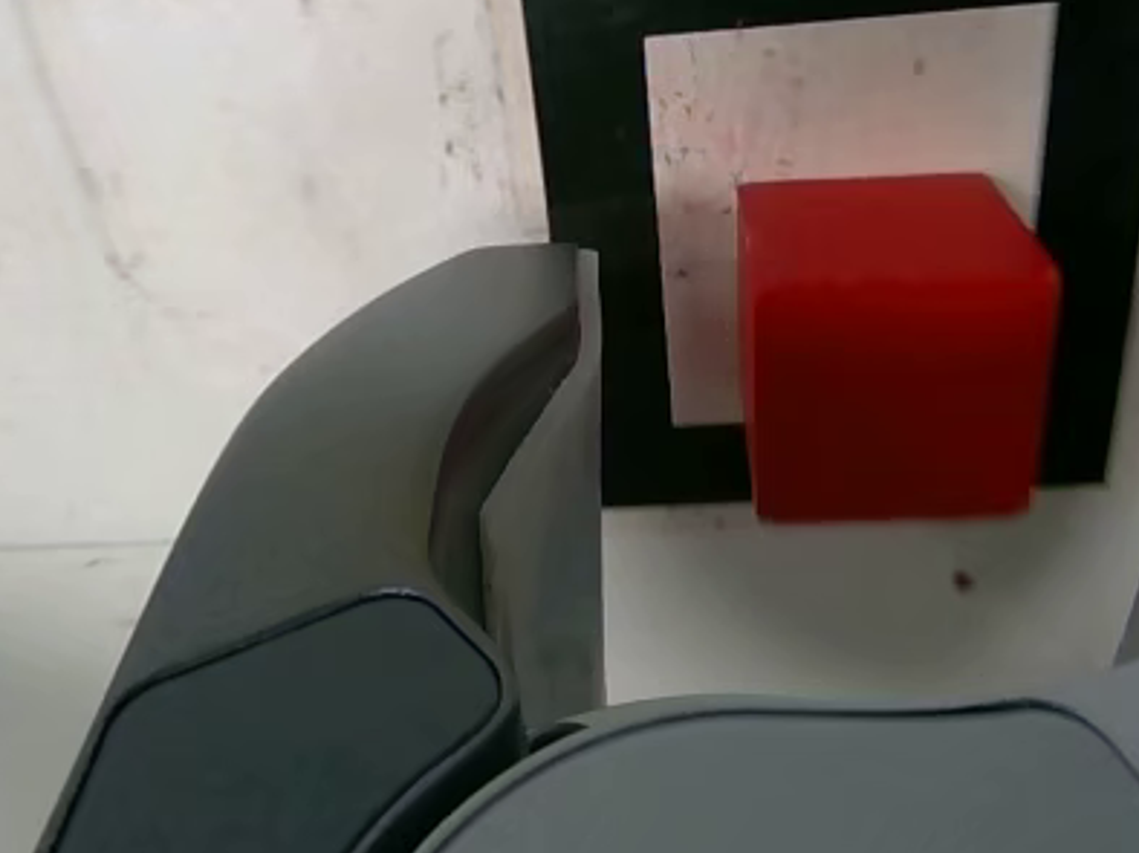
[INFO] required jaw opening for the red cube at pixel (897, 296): 41 millimetres
